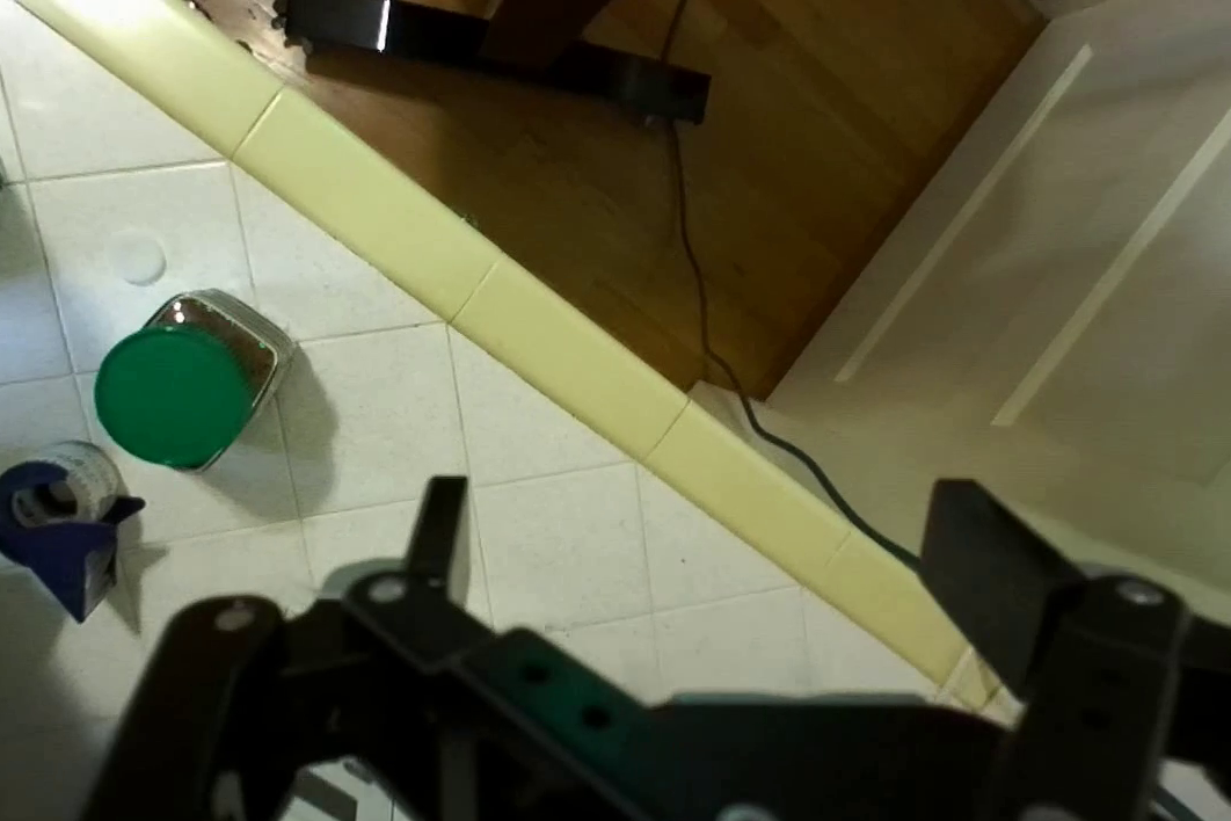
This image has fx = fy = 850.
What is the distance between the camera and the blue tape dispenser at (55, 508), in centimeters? 49.7 centimeters
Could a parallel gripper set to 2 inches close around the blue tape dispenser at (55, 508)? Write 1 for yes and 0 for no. 0
